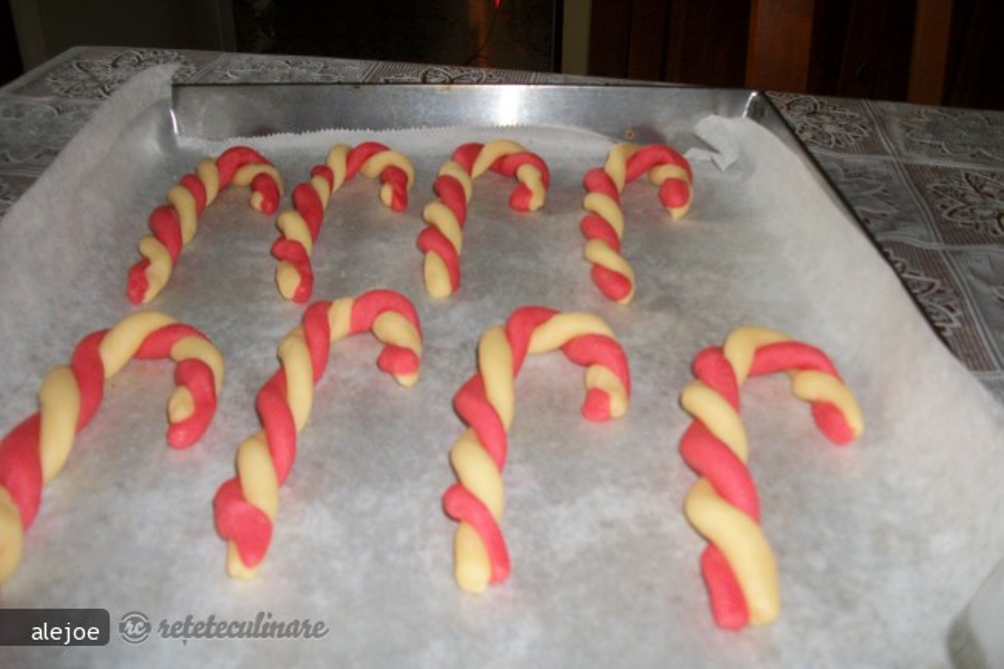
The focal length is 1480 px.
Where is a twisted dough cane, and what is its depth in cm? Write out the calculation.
Location: (729, 473)
Endpoints: (720, 624), (769, 331)
Size in pixels = √((769 − 720)² + (624 − 331)²) = 297 px
Physical size ≈ 9.0 cm
Depth = focal length × physical size ÷ size in pixels = 1480 × 9.0 ÷ 297 = 44.8 cm
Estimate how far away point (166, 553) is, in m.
0.427
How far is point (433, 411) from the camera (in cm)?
48.1
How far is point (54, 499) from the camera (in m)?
0.444
